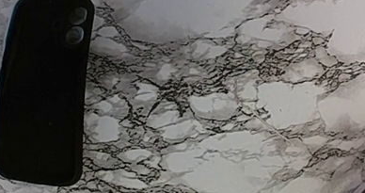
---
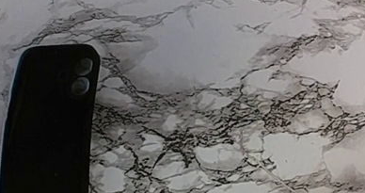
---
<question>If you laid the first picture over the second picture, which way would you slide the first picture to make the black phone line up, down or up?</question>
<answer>down</answer>
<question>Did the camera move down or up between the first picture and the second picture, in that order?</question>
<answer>up</answer>
